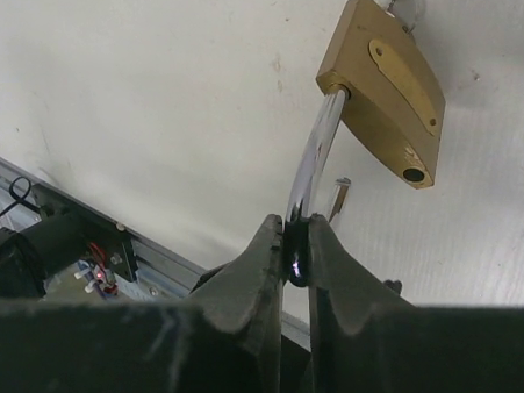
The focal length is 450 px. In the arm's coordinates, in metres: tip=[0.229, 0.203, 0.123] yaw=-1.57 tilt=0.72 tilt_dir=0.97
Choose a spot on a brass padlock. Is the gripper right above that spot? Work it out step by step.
Brass padlock: at (394, 111)
Spot straight below the gripper: (424, 122)
Error right in the image ≈ 0.010 m, ignoring height (the point only appears left of the landing spot because of the viewpoint)
Error up in the image ≈ 0.027 m
Image right, in the arm's axes = (cos(yaw), sin(yaw)) = (cos(-1.57), sin(-1.57)) = (0.001, -1.000)
Image up, in the arm's axes = (-sin(yaw), cos(yaw)) = (1.000, 0.001)
Move = error right * image right + error up * image up = 0.010 * (0.001, -1.000) + 0.027 * (1.000, 0.001) = (0.027, -0.010) m
Target = tip + move = (0.229, 0.203) + (0.027, -0.010) = (0.256, 0.193) m
Distance to move = sqrt(0.027^2 + (-0.010)^2) = 0.029 m
Lined up (within 0.02 m)? 0.029 >= 0.02, so no
